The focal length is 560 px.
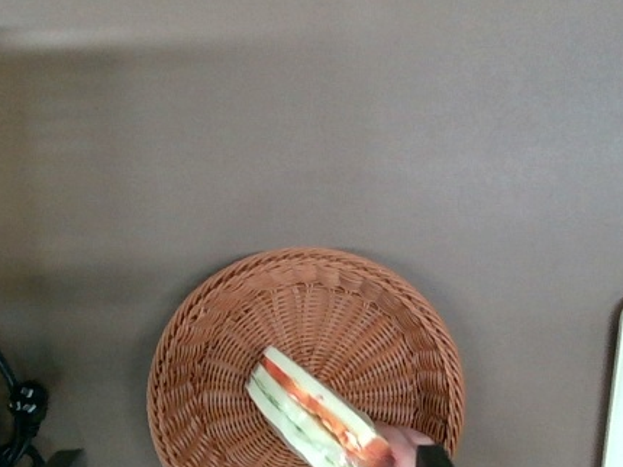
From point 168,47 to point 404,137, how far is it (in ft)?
0.782

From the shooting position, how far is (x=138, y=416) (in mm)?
570

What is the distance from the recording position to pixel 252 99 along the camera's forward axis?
544 mm

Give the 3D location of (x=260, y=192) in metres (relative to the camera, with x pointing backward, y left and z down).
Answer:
(-0.549, 0.050, -0.039)

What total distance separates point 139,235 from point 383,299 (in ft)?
0.805

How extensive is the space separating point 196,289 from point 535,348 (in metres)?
0.338

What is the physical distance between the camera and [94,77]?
54.7 cm

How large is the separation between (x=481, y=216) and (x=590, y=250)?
113mm

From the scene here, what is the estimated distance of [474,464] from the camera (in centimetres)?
56.4

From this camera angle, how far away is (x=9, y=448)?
1.841 ft

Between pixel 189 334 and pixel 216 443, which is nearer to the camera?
pixel 189 334

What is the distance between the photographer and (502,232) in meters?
0.545

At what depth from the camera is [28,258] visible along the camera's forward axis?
561 millimetres

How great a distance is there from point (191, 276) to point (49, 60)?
9.60 inches

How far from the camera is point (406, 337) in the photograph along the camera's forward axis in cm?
54.3

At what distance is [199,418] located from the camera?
0.551 meters

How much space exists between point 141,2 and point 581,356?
1.797 feet

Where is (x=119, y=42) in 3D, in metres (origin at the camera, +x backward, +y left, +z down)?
(-0.544, 0.181, -0.179)

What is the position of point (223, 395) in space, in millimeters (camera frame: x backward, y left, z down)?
(-550, 87, 161)
